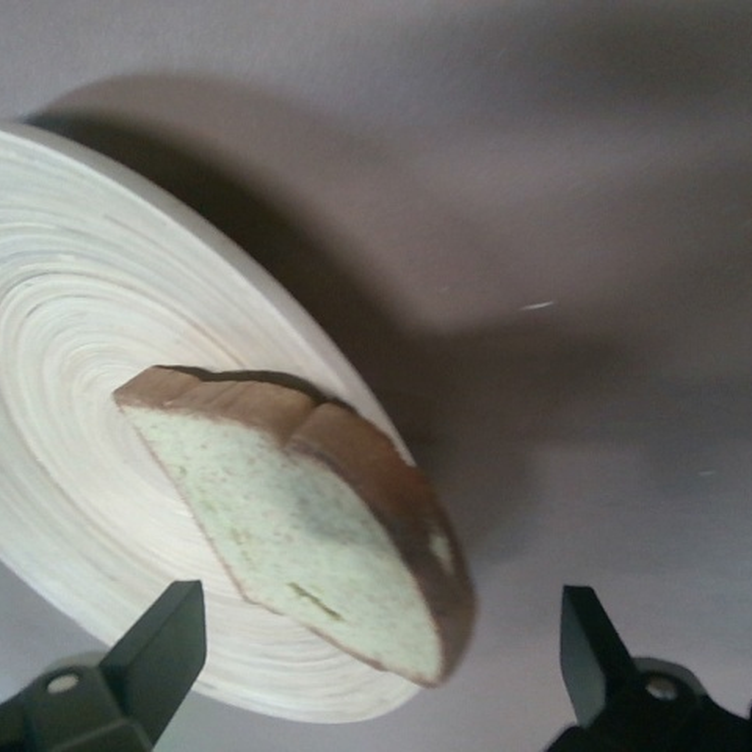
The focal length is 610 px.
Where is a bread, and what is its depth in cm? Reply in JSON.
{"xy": [328, 531], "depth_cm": 18.8}
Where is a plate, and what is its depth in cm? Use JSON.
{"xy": [71, 278], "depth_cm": 22.5}
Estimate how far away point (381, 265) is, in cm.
19.3
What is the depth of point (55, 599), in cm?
36.0
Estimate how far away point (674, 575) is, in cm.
21.8
